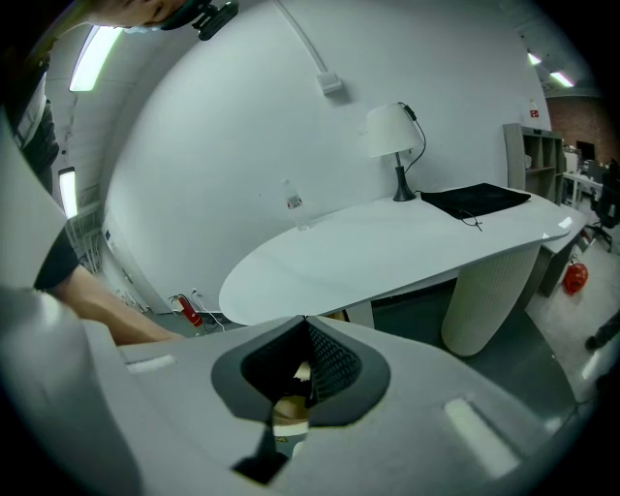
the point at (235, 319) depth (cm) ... 27.9
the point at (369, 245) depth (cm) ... 34.7
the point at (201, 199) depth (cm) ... 77.8
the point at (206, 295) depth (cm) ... 124.4
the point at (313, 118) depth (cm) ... 51.9
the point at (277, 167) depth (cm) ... 64.1
